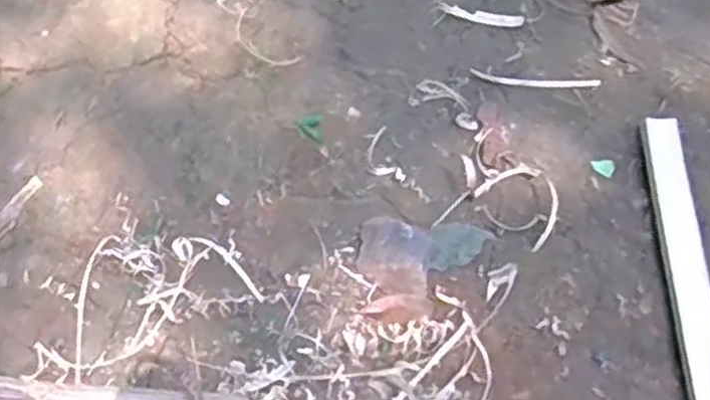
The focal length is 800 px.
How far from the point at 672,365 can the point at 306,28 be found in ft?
1.918

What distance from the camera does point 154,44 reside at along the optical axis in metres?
0.985

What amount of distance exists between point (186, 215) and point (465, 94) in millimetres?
380

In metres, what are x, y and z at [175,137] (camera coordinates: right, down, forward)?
(-0.211, -0.074, 0.923)

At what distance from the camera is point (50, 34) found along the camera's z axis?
980 millimetres

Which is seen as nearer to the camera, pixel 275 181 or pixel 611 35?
pixel 275 181

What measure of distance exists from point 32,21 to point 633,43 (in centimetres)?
78.3

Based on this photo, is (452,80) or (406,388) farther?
(452,80)

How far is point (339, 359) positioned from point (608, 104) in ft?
1.619

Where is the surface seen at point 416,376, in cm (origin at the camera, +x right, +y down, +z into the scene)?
(5.8, 17.1, 78.2)

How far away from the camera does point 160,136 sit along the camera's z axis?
91.9 cm

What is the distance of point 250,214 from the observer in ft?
2.918

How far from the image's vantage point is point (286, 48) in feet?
3.342

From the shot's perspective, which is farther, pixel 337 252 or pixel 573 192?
pixel 573 192

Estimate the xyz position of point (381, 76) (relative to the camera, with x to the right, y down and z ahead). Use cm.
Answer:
(3.2, -15.5, 101.3)

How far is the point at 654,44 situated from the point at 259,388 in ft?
2.305

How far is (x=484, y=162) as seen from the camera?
953mm

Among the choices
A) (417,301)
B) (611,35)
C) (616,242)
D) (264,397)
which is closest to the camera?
(264,397)

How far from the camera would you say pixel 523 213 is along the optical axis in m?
0.936

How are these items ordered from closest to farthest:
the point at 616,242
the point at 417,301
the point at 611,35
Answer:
the point at 417,301, the point at 616,242, the point at 611,35

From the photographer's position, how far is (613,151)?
0.998 m

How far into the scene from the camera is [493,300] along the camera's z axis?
0.864 m

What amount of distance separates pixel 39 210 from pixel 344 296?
13.70 inches
